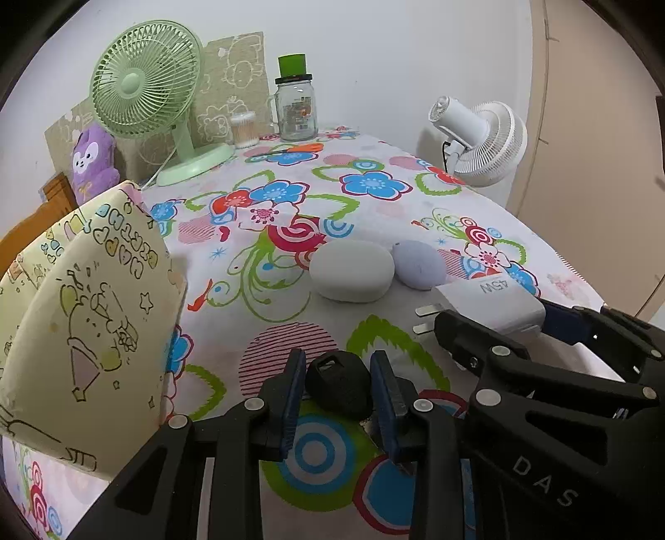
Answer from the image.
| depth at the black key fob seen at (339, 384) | 4.5 inches. |
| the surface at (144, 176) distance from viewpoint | 17.7 inches. |
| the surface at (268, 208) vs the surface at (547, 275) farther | The surface at (268, 208). |
